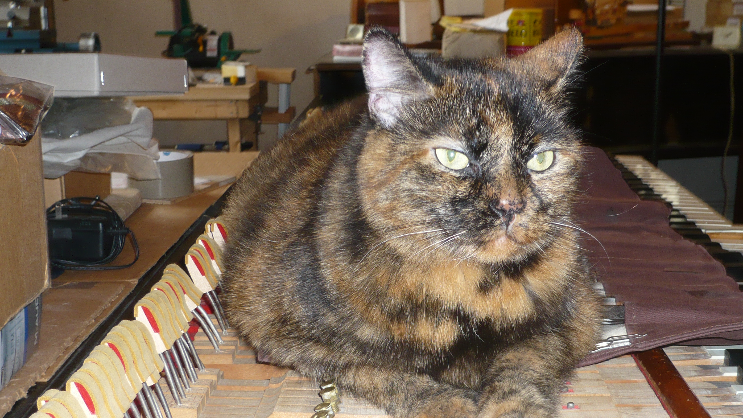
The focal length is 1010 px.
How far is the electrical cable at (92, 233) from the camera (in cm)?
100.8
